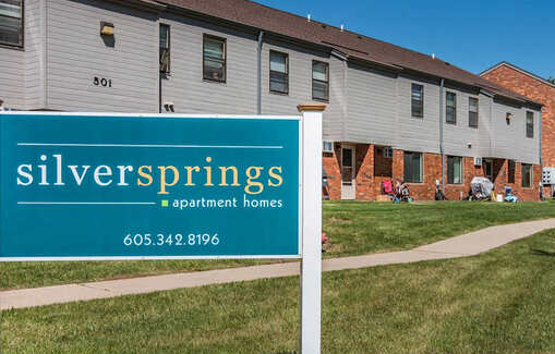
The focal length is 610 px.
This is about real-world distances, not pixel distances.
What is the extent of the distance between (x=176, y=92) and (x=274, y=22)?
6092mm

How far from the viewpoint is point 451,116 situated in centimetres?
2899

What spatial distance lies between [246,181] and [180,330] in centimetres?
233

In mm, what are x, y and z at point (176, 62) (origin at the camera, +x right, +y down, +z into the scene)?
(-3056, -3455, 18425)

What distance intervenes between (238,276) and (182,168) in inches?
193

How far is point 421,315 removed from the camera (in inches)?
236

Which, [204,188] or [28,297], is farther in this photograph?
[28,297]

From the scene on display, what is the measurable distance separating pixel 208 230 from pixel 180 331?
2.11m

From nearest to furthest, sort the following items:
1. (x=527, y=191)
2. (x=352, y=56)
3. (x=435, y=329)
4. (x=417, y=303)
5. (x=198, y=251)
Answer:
1. (x=198, y=251)
2. (x=435, y=329)
3. (x=417, y=303)
4. (x=352, y=56)
5. (x=527, y=191)

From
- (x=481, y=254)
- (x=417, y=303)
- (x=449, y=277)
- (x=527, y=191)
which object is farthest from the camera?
(x=527, y=191)

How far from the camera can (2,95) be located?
1545 centimetres

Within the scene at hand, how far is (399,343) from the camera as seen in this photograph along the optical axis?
5.00 m

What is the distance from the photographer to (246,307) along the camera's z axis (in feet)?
20.8

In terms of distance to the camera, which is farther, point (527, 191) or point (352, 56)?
point (527, 191)

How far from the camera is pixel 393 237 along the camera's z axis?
12.4m

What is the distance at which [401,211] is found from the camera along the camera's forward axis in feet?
53.1

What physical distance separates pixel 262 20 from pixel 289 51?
167 centimetres

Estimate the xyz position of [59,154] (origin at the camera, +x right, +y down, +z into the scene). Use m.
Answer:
(-1.29, -0.14, 3.63)

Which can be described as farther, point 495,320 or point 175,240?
point 495,320

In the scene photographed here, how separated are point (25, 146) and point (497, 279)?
254 inches

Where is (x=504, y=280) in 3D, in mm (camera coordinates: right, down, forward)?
(3020, 1379, 7975)

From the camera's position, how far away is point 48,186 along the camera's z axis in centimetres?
362

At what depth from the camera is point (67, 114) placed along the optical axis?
3.58m
